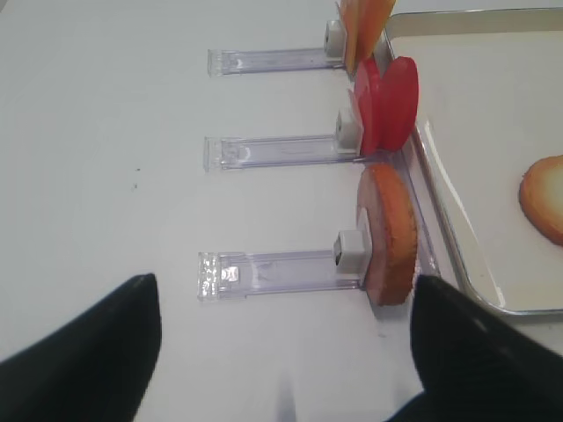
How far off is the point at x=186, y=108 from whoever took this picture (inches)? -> approximately 18.0 in
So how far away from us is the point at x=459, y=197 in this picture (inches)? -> approximately 14.4 in
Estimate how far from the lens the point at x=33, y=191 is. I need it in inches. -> approximately 15.9 in
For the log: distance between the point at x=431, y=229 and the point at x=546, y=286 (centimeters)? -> approximately 8.8 cm
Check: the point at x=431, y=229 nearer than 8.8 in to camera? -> no
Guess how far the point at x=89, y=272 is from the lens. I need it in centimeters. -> approximately 35.2 cm
